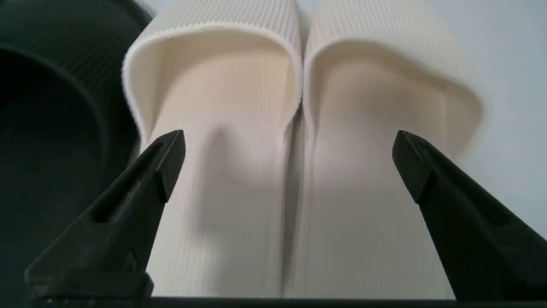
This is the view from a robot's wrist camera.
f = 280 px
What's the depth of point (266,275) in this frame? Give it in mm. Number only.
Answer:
169
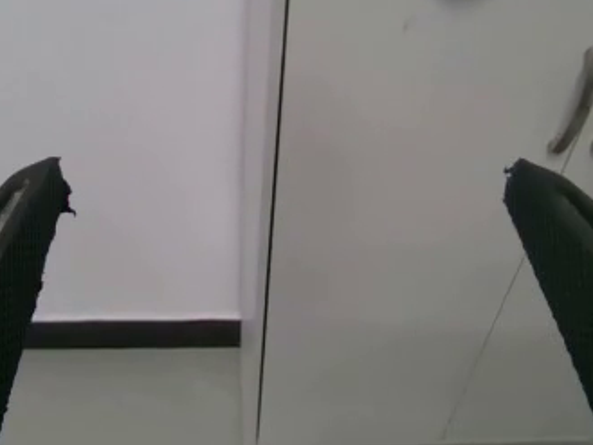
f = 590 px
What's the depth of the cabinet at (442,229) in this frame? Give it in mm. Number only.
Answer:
539
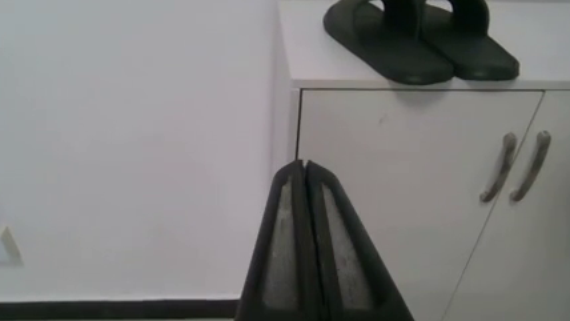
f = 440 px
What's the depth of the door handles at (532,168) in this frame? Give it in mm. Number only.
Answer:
494
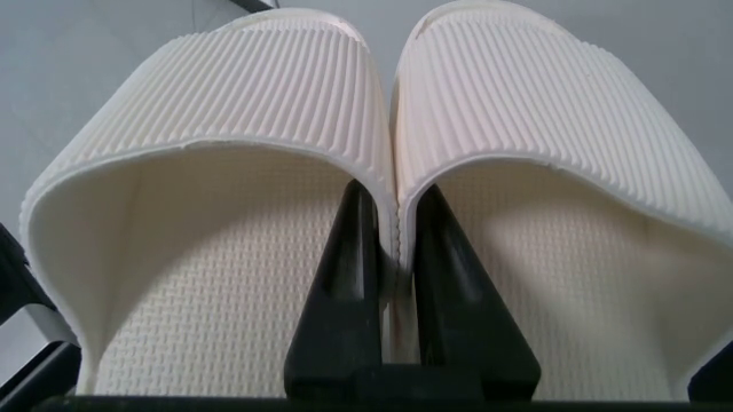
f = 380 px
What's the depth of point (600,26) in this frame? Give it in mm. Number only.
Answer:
337
